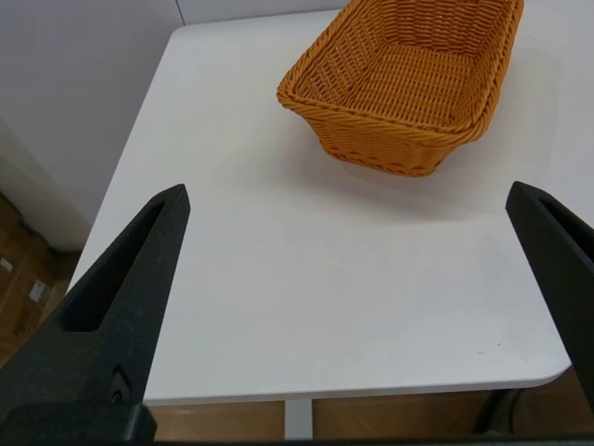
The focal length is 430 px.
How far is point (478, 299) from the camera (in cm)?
34.8
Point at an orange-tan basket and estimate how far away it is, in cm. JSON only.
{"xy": [405, 70], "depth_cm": 54.0}
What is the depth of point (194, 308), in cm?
36.1
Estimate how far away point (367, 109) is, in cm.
49.9
